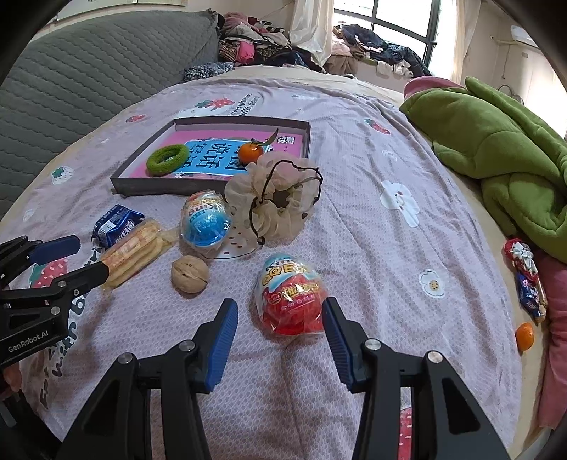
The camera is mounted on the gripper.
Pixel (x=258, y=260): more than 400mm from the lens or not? no
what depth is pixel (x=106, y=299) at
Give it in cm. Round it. 16cm
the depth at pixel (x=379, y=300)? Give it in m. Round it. 0.18m
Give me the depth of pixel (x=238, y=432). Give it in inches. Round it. 4in
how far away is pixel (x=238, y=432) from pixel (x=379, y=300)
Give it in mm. 163mm
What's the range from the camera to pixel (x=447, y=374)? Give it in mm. 51mm
